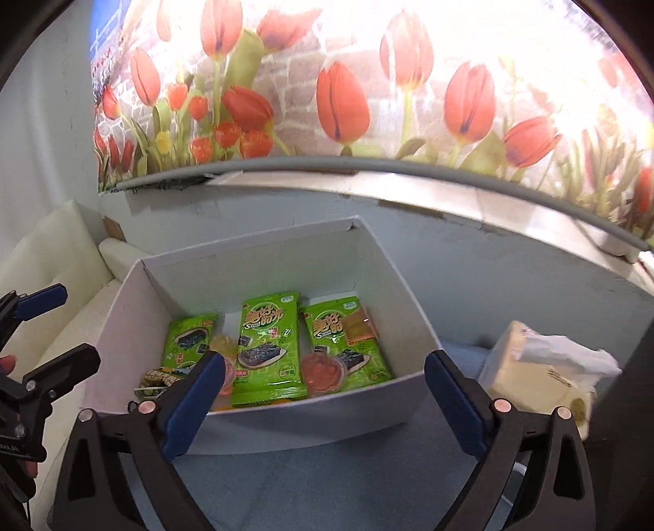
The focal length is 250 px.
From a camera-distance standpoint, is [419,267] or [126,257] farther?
[126,257]

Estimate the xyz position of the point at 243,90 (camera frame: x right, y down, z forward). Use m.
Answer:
(-0.103, -0.251, 0.247)

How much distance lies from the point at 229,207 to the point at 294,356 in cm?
32.1

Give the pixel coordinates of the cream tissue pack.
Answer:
(527, 363)

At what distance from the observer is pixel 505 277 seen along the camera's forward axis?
11.00 inches

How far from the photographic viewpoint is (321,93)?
22.8cm

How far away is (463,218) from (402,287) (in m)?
0.154

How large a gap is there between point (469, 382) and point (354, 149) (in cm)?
27.1

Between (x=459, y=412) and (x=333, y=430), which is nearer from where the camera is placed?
(x=459, y=412)

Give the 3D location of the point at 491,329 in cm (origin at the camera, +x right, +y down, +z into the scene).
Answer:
(27.3, 7.7, 33.5)

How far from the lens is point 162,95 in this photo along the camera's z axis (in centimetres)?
27.3

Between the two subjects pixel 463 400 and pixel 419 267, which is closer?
pixel 463 400

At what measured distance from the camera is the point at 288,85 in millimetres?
230

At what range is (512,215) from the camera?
10.74 inches

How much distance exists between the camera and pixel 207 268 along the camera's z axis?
0.283 meters

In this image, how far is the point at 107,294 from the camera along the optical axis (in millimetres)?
802

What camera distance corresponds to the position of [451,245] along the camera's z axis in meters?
0.296

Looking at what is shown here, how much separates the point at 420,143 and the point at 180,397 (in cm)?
30.0
